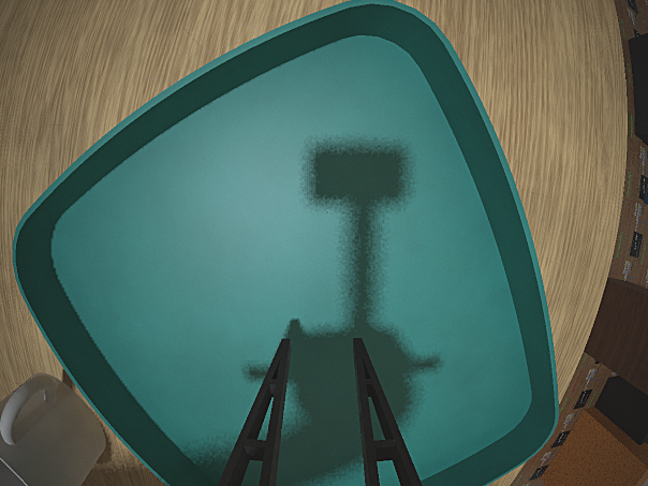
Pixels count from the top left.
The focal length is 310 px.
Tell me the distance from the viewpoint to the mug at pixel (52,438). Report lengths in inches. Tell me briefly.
From where the picture was taken, the mug at pixel (52,438) is about 5.0 inches away.
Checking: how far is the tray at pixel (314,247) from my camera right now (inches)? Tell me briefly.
The tray at pixel (314,247) lies at roughly 6.3 inches from the camera.
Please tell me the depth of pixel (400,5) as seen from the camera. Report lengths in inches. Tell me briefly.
In this image, the depth of pixel (400,5) is roughly 4.3 inches.
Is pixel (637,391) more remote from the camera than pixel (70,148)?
Yes
